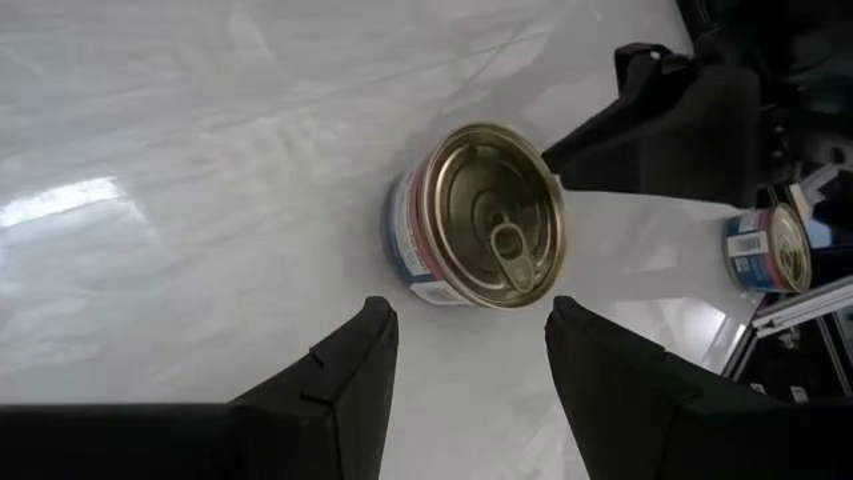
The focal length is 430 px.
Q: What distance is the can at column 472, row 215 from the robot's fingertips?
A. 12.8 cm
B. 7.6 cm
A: B. 7.6 cm
